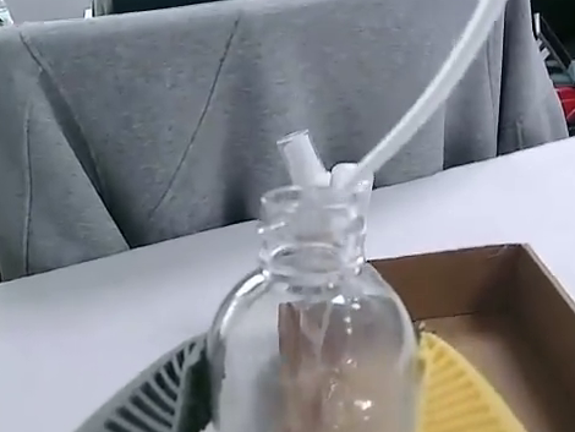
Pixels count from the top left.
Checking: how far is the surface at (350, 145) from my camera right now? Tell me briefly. About 0.574 m from the camera.
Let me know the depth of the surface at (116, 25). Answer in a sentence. The surface at (116, 25) sits about 0.461 m away.
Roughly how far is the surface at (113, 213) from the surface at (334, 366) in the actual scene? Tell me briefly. 0.483 m
